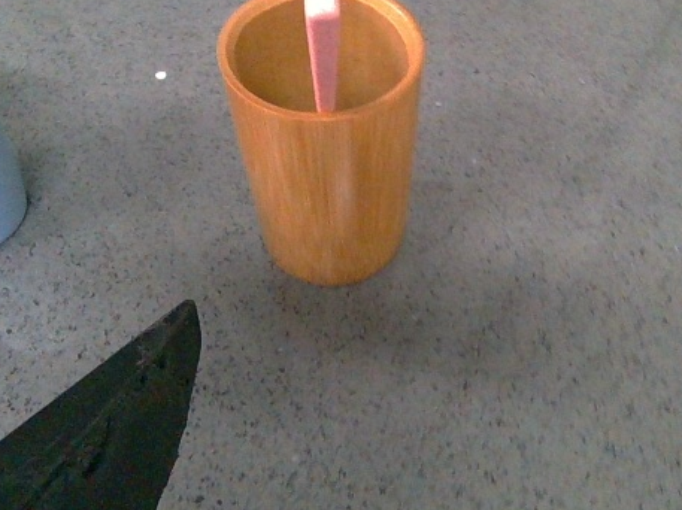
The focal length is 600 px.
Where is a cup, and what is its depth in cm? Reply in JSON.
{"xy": [330, 173], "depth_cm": 22.8}
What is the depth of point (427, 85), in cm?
39.8
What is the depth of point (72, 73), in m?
0.388
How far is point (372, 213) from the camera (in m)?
0.260
